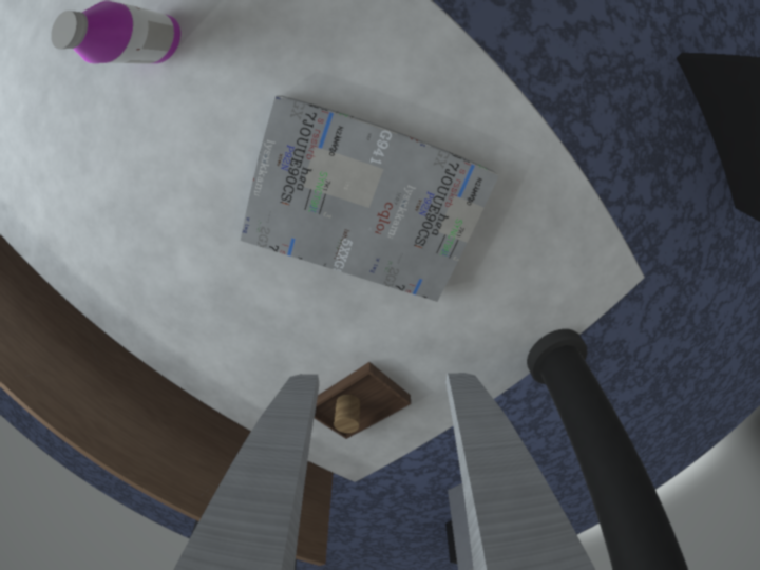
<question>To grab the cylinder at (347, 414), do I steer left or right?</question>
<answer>Left</answer>
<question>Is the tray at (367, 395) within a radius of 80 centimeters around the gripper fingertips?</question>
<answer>Yes</answer>
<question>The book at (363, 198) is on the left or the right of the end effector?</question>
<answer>Left</answer>
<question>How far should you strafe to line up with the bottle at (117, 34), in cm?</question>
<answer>Left: 20.6 centimeters</answer>
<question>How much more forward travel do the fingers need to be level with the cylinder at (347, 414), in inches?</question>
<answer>9.3 inches</answer>
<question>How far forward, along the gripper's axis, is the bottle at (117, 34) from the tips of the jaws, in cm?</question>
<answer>17.7 centimeters</answer>
